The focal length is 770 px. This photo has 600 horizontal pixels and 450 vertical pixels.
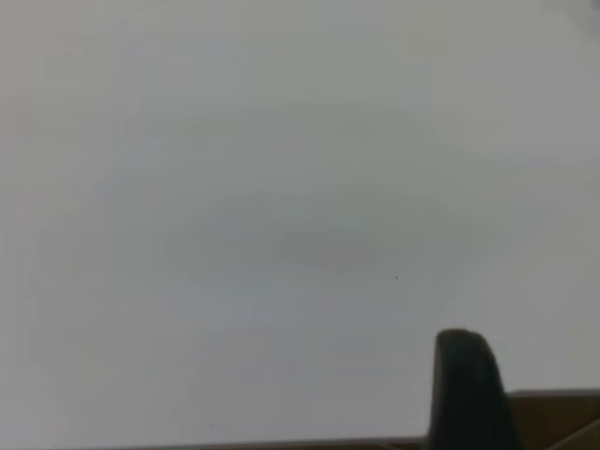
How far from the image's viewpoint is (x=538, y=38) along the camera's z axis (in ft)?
1.82

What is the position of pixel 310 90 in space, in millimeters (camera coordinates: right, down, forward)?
(8, -95, 542)

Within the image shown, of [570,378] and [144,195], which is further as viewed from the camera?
[144,195]

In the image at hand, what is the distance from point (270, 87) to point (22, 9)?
193 mm

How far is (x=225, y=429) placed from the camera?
1.476 ft

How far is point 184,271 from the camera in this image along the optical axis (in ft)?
1.60

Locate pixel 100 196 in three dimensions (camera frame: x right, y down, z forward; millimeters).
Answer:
(-129, -19, 511)

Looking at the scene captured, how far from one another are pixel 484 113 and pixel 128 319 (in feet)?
0.90

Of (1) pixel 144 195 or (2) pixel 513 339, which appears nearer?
(2) pixel 513 339

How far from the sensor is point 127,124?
0.53m

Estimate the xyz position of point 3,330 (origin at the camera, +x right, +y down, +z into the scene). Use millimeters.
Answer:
(-176, 63, 476)

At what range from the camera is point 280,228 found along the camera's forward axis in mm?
499

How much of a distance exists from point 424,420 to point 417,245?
0.40 meters

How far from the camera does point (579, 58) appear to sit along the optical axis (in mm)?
548

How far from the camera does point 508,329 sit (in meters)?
0.47

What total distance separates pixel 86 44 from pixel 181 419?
276 mm

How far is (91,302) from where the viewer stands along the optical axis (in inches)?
18.98

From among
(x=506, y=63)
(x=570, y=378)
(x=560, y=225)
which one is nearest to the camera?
(x=570, y=378)

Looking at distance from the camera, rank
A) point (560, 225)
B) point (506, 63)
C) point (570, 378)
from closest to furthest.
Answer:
point (570, 378), point (560, 225), point (506, 63)

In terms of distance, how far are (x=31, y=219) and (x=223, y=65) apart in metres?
0.17

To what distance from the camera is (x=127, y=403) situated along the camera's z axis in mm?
457

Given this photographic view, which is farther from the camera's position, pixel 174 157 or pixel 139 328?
pixel 174 157

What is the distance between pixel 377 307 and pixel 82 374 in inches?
7.02
